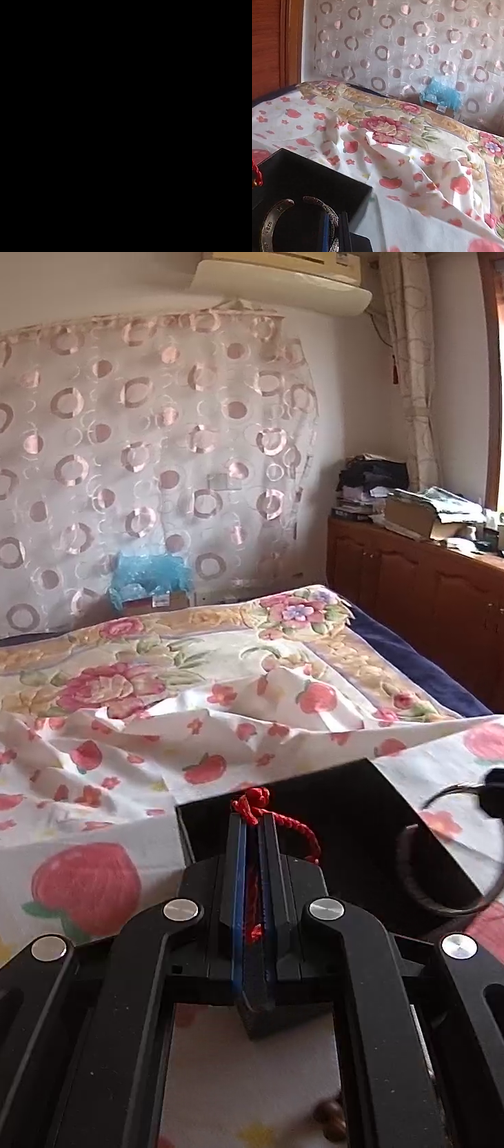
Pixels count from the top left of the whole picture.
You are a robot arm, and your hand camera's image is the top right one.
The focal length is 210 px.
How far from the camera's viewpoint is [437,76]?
1890mm

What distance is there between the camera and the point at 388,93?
2082 mm

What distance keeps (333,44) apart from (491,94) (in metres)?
1.597

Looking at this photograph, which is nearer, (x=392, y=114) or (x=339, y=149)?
(x=339, y=149)

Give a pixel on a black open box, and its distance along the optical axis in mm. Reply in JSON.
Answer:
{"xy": [307, 183], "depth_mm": 234}

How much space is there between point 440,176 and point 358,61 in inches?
62.38

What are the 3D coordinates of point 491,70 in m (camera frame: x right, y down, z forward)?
(1.051, -0.544, 1.663)

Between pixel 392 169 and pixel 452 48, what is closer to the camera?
pixel 392 169

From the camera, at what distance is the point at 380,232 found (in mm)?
223

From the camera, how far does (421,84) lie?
1962 mm

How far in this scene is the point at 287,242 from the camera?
0.159 meters

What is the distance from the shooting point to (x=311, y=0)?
1.853m

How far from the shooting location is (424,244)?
220 mm

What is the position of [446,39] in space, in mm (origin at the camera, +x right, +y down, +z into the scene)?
(644, -796, 1721)

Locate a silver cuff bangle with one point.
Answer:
[270, 226]

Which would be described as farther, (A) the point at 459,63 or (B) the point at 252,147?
(A) the point at 459,63

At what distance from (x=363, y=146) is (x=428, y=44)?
1376 mm

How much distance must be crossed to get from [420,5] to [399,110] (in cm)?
111.6

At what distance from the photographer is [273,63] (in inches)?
43.47
